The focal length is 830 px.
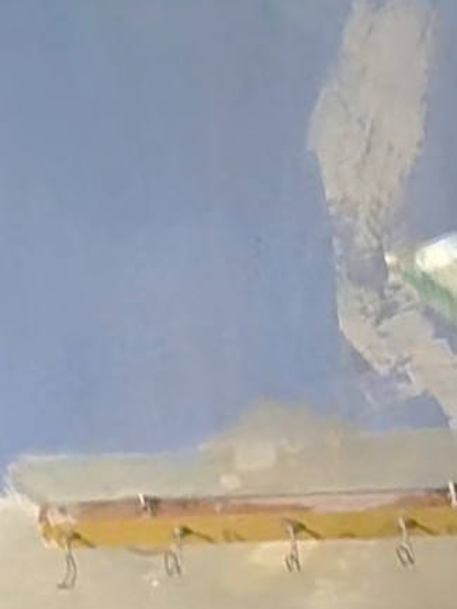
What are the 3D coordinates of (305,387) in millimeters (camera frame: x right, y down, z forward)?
(52, 56, 554)

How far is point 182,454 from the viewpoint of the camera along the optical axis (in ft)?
1.998

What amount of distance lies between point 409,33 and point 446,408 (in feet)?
0.861

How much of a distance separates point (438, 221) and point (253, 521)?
0.943 ft

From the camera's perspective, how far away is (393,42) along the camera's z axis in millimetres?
411

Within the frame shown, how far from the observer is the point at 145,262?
1.606 feet

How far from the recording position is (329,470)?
23.79 inches

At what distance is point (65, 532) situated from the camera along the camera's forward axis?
0.638 meters

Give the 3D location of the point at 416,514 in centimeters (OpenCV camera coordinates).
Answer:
(14.4, 16.0, 61.3)

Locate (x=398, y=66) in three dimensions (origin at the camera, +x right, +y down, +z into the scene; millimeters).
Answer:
(84, -116, 419)

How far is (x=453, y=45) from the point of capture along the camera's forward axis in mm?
410

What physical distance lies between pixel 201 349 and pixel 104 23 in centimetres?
19.9

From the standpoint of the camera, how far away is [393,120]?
1.427ft

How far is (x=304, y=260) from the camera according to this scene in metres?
0.489

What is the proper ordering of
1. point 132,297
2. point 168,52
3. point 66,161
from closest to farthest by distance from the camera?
point 168,52
point 66,161
point 132,297

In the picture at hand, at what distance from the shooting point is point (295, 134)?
44.0cm

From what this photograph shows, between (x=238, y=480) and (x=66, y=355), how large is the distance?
0.163 m

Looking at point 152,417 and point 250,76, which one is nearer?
point 250,76

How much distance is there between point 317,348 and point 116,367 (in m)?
0.132

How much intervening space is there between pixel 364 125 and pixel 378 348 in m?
0.156

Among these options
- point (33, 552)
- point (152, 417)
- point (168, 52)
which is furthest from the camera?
point (33, 552)

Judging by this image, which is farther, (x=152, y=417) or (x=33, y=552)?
(x=33, y=552)

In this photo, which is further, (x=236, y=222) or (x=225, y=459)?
(x=225, y=459)
